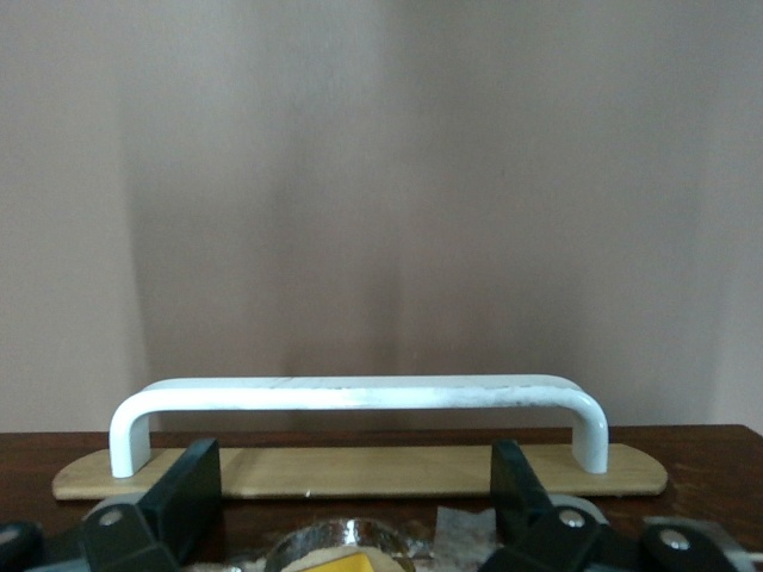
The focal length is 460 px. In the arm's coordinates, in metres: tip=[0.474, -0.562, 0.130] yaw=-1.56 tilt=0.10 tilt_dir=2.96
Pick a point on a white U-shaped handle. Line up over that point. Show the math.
White U-shaped handle: pixel (370, 392)
Going straight down, the gripper lands at: (373, 345)
Gap right in the image: about 0.004 m
Gap up in the image: about 0.022 m, ignoring height (the point only appears below the landing spot because of the viewpoint)
Image right, in the arm's axes = (cos(yaw), sin(yaw)) = (cos(-1.56), sin(-1.56)) = (0.011, -1.000)
Image up, in the arm's axes = (-sin(yaw), cos(yaw)) = (1.000, 0.011)
Move = gap right * image right + gap up * image up = 0.004 * (0.011, -1.000) + 0.022 * (1.000, 0.011) = (0.022, -0.004) m
New position = tip + move = (0.474, -0.562) + (0.022, -0.004) = (0.496, -0.566) m
Distance to move = sqrt(0.022^2 + (-0.004)^2) = 0.022 m
Already lined up (within 0.02 m)? 0.022 >= 0.02, so no
